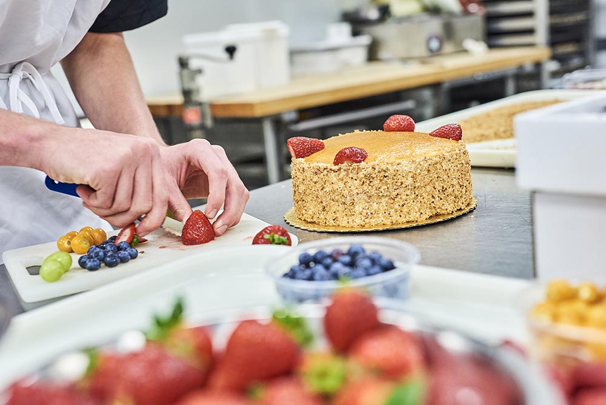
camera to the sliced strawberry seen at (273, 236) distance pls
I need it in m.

approximately 1.170 m

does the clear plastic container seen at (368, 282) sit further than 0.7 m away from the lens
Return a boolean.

true

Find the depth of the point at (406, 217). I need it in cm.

approximately 125.4 cm

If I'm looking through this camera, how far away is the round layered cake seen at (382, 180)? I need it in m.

approximately 1.249 m

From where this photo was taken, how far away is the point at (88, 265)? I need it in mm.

approximately 1149 mm

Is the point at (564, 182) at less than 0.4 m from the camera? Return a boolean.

false

